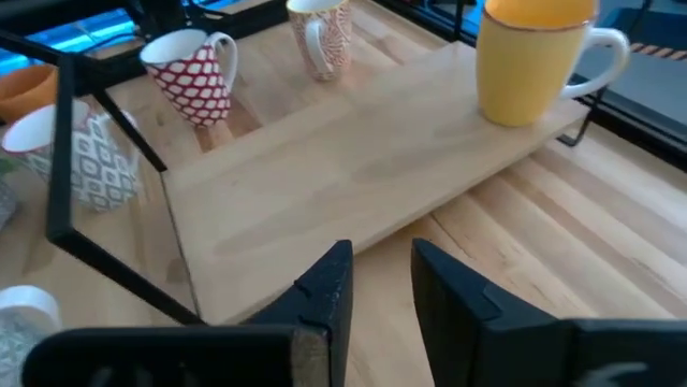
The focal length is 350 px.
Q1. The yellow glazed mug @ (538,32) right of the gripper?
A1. yes

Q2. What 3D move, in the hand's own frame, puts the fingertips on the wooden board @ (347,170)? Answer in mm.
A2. left 13 millimeters / down 41 millimeters / forward 228 millimeters

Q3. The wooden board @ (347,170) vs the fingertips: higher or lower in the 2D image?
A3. higher

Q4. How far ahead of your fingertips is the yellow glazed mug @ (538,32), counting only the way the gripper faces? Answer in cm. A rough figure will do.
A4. 19 centimeters

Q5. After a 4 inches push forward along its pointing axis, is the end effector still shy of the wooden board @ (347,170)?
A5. yes

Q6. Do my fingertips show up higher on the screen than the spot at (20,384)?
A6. yes

